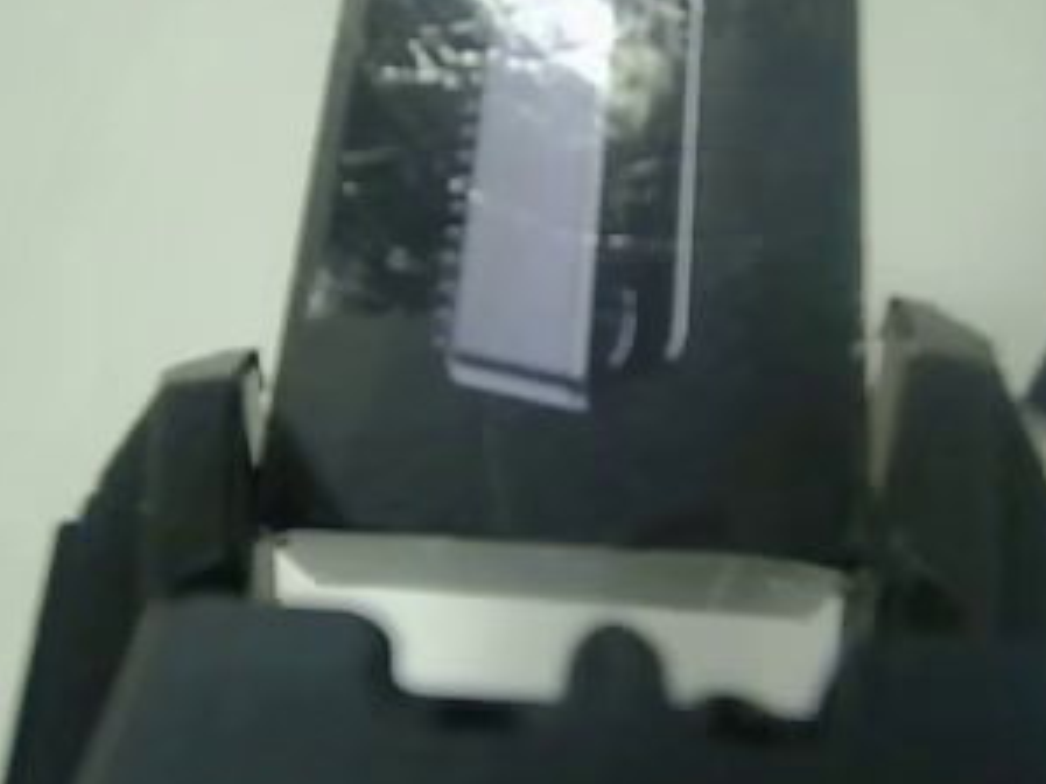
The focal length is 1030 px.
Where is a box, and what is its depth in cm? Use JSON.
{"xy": [575, 316], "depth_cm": 10.3}
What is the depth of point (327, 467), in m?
0.098
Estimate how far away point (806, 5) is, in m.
0.120
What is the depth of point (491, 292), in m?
0.104
